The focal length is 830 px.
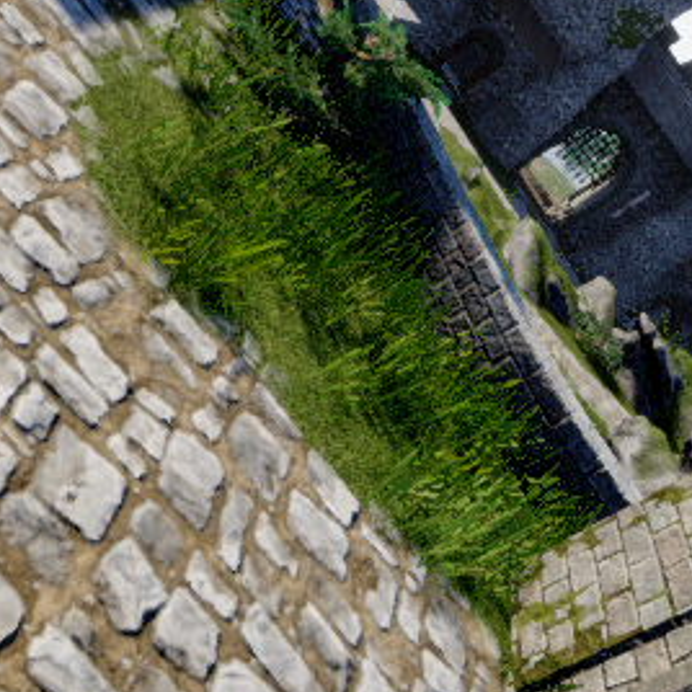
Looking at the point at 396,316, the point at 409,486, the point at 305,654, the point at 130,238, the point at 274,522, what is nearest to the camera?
the point at 305,654

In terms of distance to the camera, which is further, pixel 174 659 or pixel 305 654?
pixel 305 654

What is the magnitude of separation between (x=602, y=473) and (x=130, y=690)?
4577mm

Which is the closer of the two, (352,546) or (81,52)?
(352,546)

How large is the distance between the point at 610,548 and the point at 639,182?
4912 cm

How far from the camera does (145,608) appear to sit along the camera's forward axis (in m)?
3.00

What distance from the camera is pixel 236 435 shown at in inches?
155

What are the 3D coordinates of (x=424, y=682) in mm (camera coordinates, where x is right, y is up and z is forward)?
(379, -1546, 4136)

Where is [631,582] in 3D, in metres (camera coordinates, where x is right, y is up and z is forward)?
(1.58, -1.27, 4.73)

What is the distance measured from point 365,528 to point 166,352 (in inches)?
55.6

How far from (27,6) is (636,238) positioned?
47.8 metres

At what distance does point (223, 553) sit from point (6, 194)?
68.4 inches

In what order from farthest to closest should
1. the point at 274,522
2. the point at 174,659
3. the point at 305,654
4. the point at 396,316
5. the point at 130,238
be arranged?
the point at 396,316
the point at 130,238
the point at 274,522
the point at 305,654
the point at 174,659

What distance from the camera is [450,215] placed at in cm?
748

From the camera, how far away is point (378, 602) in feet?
13.7

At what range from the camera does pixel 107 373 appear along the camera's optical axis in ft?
11.5

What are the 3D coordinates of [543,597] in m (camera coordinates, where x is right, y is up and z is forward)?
(1.18, -1.46, 5.13)

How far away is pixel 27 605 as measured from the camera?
2634 mm

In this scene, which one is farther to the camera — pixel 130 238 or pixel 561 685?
pixel 561 685

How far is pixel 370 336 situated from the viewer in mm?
5806

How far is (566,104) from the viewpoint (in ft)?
147

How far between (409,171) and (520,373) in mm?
2378

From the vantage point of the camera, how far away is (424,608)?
14.7 feet
